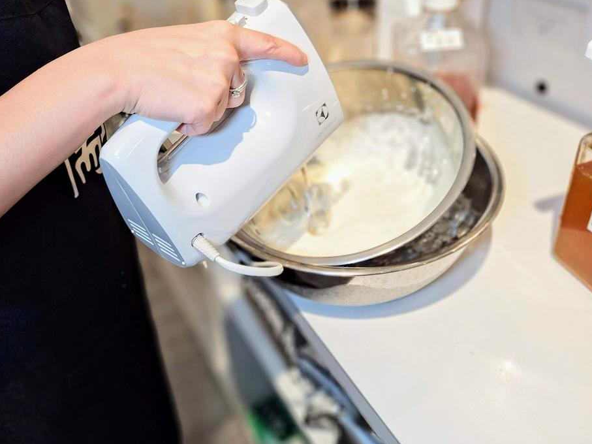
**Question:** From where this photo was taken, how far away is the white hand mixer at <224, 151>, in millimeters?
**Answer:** 623 millimeters

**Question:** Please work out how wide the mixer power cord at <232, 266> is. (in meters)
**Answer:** 0.006 meters

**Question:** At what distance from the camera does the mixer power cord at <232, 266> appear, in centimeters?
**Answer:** 61.3 centimeters

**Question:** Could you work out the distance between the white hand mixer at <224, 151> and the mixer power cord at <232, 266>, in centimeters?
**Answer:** 9.1 centimeters

